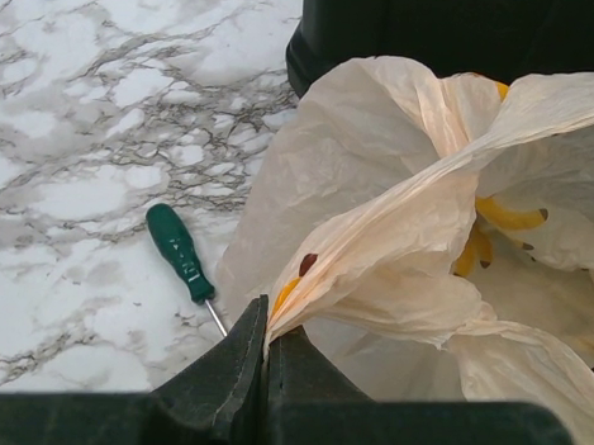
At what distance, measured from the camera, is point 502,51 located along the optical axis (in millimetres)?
272

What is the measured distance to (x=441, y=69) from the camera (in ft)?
0.968

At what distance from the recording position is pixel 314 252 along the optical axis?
0.132 meters

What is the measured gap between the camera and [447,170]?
13.8 cm

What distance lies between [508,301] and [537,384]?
0.137 meters

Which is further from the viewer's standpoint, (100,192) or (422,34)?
(100,192)

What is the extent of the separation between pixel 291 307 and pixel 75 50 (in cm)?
48.0

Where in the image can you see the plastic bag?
(391, 270)

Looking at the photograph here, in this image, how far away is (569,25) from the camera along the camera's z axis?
0.810 feet

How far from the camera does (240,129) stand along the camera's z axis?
45.0 cm

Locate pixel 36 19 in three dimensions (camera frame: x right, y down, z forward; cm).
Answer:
(-27.2, -21.1, 52.2)

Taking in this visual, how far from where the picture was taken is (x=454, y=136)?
0.535 ft

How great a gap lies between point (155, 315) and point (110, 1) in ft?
1.158

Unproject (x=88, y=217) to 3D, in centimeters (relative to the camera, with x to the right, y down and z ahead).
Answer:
(-17.5, -0.4, 41.2)

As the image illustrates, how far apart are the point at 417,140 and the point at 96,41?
43.4cm

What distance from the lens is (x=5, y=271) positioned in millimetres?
391

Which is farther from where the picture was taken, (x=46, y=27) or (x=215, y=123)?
(x=46, y=27)

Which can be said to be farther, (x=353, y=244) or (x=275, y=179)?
(x=275, y=179)
